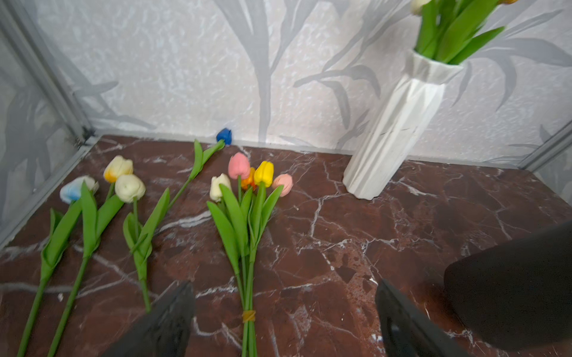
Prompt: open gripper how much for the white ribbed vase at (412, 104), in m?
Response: 0.067 m

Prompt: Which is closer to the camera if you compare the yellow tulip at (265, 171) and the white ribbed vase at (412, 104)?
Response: the white ribbed vase

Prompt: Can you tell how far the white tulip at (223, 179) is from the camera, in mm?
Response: 344 mm

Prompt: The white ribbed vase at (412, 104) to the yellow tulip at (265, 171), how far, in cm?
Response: 23.6 cm

